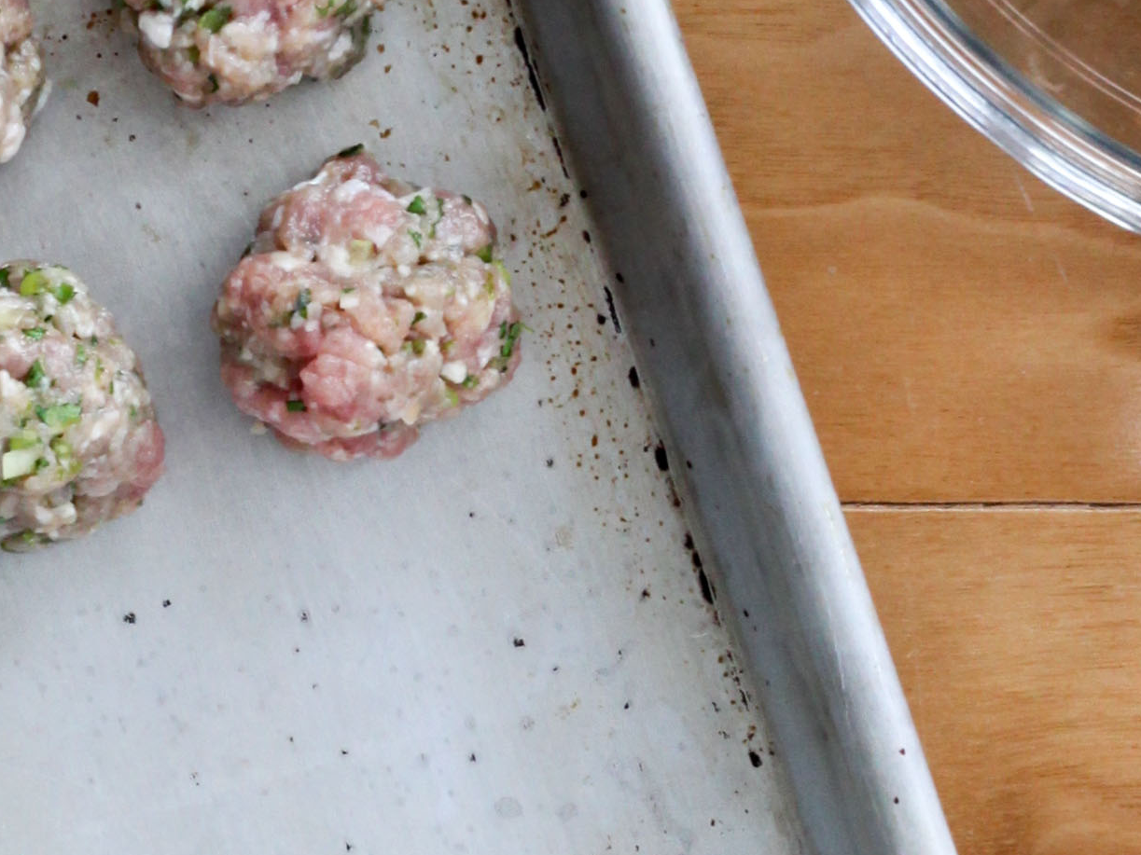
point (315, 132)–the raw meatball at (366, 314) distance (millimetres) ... 33
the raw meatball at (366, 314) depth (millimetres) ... 569
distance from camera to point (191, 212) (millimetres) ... 591
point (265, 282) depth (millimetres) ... 572
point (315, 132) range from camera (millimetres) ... 590
